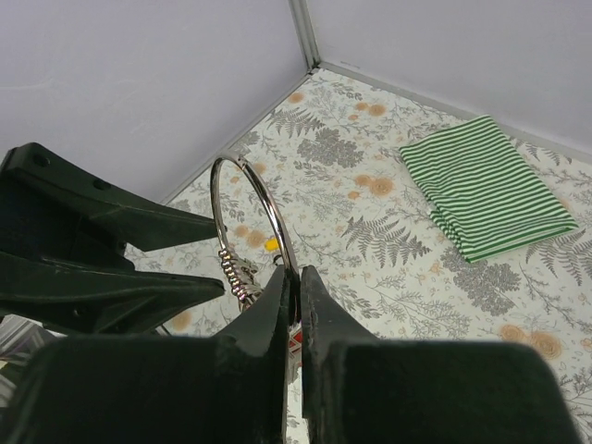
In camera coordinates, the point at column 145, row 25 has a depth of 67.2 centimetres.
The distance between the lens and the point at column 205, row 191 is 81.6 centimetres.
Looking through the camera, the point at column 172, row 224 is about 23.1 centimetres away.
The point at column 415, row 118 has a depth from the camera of 77.9 centimetres.
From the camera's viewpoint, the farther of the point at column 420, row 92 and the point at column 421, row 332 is the point at column 420, row 92.
